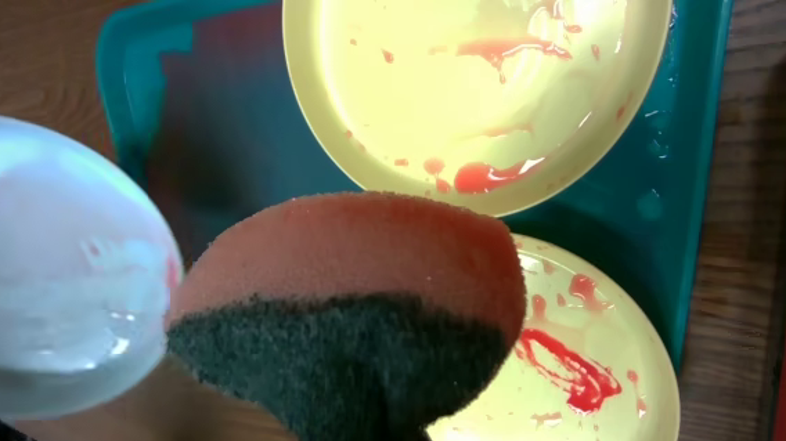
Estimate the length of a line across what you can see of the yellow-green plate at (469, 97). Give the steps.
Actual size ~ 17.5 cm
Opposite edges: (302, 107), (637, 107)
Size in the image = 637 - 302 = 335 px
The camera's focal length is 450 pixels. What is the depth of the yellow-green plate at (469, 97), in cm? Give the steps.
Depth = focal length * actual size / size in the image = 450 * 17.5 / 335 = 23.5 cm
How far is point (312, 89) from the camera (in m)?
0.264
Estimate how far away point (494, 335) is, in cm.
7.3
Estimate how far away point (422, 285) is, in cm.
7.0
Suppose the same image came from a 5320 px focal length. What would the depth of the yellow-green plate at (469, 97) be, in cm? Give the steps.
Depth = focal length * actual size / size in the image = 5320 * 17.5 / 335 = 277.9 cm
